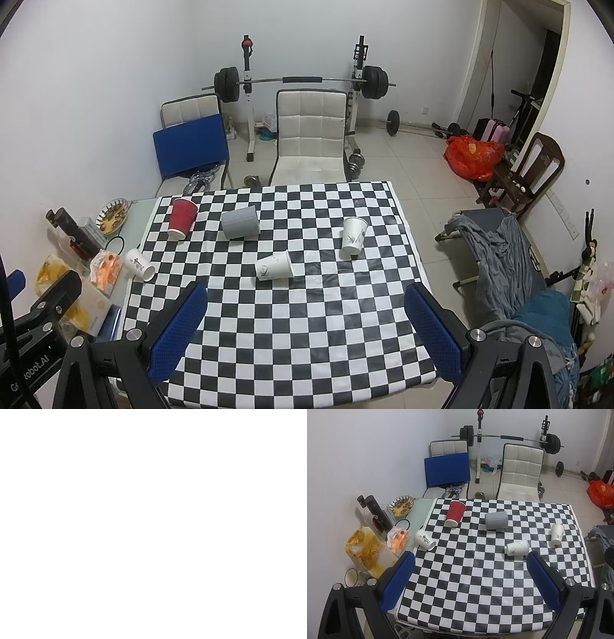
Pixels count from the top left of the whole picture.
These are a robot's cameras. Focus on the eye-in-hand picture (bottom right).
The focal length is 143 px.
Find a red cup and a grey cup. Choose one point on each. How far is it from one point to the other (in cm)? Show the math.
Red cup: pixel (455, 513), depth ≈ 70.2 cm
Grey cup: pixel (496, 520), depth ≈ 65.4 cm
Gap in the image plane ≈ 19.7 cm
Depth gap = 70.2 − 65.4 = 4.8 cm
Straight-line distance = √(gap in the image plane² + depth gap²) = √(19.7² + 4.8²) = 20.3 cm
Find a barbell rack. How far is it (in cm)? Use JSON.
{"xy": [506, 437], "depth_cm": 182.2}
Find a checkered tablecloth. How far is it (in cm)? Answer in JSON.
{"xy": [480, 585], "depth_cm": 51.7}
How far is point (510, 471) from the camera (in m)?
1.362
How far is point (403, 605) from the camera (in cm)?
44.8
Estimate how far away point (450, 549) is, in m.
0.636
